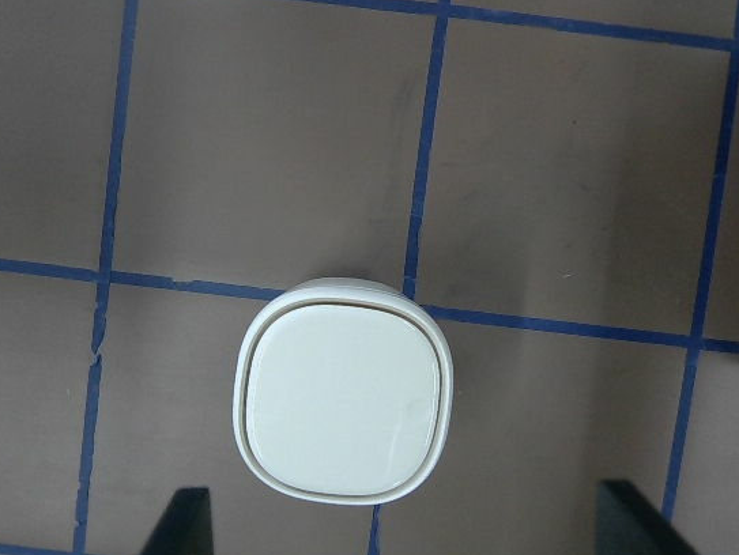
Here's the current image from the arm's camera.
Prompt: Taking 220 millimeters as the threshold, is the spot at pixel 328,479 beyond it from the camera?
Response: yes

Prompt: Depth of the spot at pixel 404,265 from the viewer?
Response: approx. 510 millimeters

Prompt: In this picture, how far from the camera is the spot at pixel 475,147?
Response: approx. 503 millimeters

Prompt: how far is the spot at pixel 475,147 from the spot at pixel 724,393 in real life
Response: approx. 291 millimeters

Prompt: Range to the spot at pixel 204,181?
Response: approx. 498 millimeters

Prompt: What depth would a depth sensor at the camera report for the spot at pixel 290,101?
Response: approx. 495 millimeters

